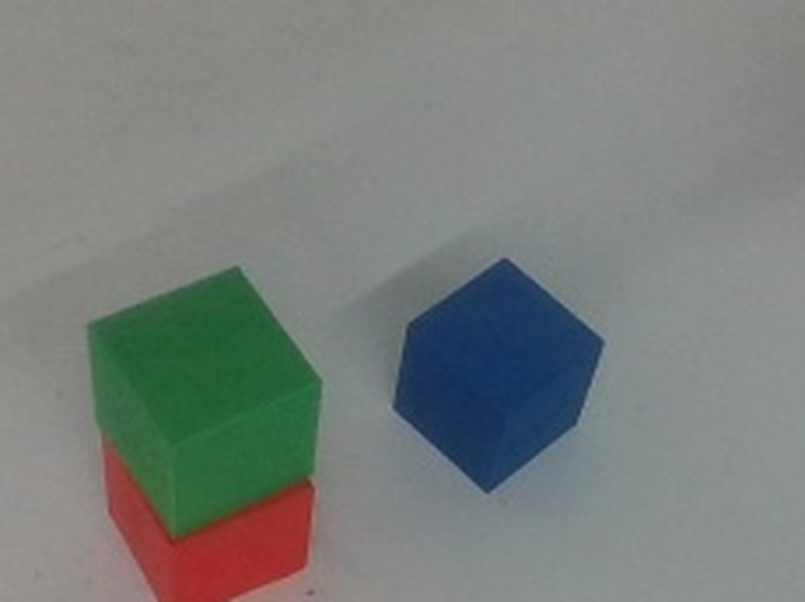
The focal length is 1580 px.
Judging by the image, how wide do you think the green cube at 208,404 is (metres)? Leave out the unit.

0.065

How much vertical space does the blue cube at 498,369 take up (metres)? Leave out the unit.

0.052

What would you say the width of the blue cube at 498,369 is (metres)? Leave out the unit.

0.067

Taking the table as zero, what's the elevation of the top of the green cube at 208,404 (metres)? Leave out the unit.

0.105

